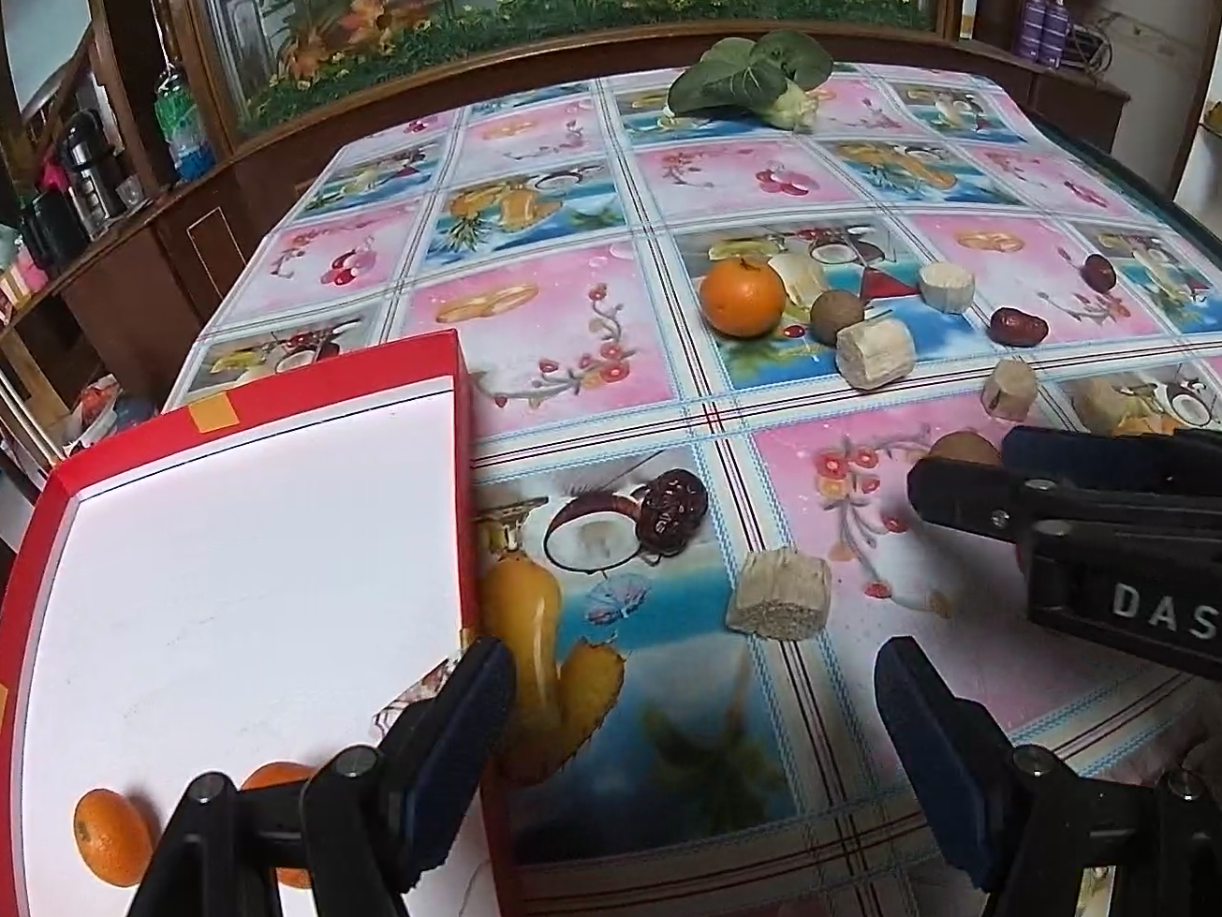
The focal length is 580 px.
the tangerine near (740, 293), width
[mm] Just about 35 millimeters.
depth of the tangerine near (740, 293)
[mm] It's 217 millimeters away.
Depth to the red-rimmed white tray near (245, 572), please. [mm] It's roughly 160 millimeters from the lens.
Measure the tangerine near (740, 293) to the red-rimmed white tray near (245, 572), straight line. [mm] My estimate is 216 millimeters.
